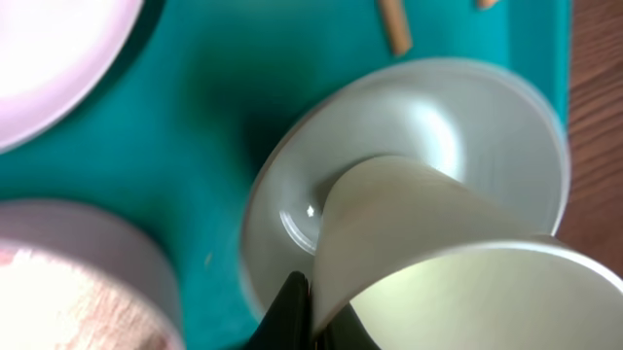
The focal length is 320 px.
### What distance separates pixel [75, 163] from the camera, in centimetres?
12.5

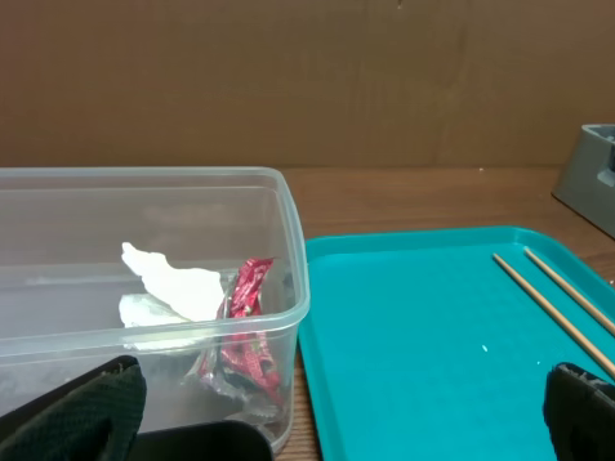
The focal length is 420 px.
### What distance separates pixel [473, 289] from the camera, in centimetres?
38.3

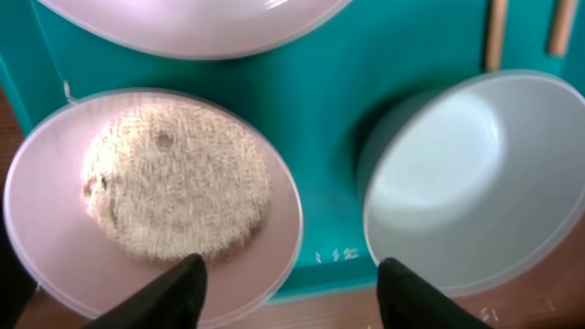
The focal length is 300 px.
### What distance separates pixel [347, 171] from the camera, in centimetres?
18.3

